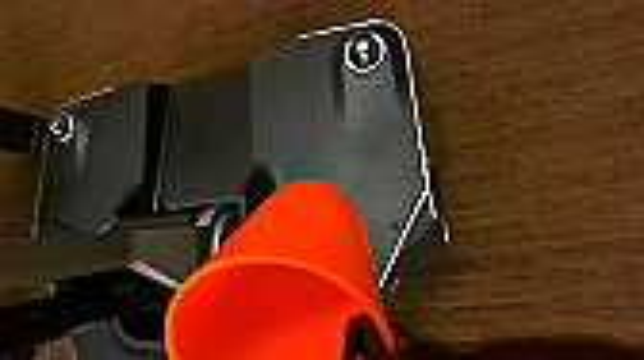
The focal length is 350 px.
shallower of the spot at [159, 147] and the spot at [254, 201]: The spot at [254, 201]
estimated depth of the spot at [523, 147]: 637 millimeters
camera range to the spot at [496, 323]: 664 millimeters
straight-line distance the spot at [277, 181] to the spot at [159, 147]: 246 millimeters
